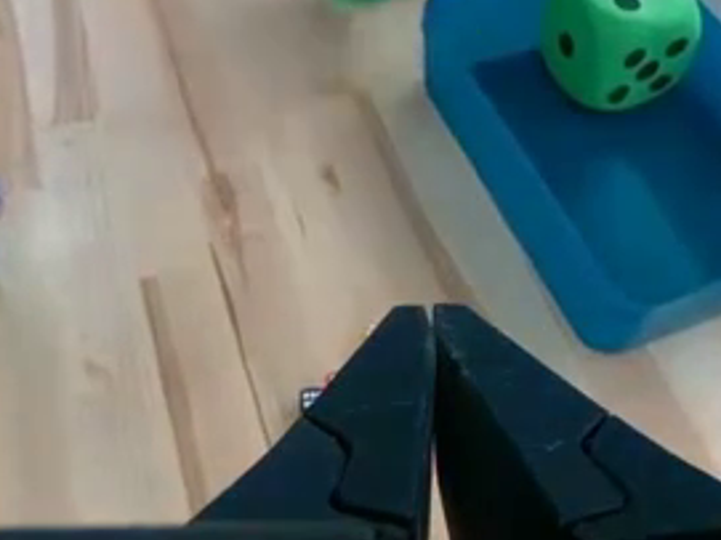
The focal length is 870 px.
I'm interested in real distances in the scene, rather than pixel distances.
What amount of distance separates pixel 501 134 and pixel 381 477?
0.451 m

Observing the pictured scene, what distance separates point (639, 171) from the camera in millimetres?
562

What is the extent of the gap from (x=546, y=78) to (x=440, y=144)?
103 millimetres

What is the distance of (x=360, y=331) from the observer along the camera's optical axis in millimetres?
488

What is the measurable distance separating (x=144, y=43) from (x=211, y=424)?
11.45 inches

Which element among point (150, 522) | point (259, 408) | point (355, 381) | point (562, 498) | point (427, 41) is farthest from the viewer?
point (427, 41)

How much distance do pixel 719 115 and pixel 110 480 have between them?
439mm

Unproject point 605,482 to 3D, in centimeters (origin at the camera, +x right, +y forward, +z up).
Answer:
(1.8, 6.4, -1.5)

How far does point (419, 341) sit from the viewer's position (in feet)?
0.307

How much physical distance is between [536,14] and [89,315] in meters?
0.360

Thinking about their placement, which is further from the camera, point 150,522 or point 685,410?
point 685,410

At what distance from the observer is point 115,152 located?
21.43 inches

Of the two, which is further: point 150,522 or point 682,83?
point 682,83

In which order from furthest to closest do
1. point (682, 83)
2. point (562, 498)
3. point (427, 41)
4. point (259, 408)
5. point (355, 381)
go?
point (682, 83) → point (427, 41) → point (259, 408) → point (355, 381) → point (562, 498)

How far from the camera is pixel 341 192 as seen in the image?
0.540 m

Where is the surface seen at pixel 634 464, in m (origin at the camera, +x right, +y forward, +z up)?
(0.021, 0.067, -0.015)

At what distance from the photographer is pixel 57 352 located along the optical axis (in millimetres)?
467

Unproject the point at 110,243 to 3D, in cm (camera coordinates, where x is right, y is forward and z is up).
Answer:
(-14.6, 50.7, 1.6)

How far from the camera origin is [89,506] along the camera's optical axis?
42.5cm

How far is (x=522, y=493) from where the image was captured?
68mm

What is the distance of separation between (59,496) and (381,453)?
39.7 cm

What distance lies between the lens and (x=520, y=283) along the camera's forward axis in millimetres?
514

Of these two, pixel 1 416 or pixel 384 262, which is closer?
pixel 1 416
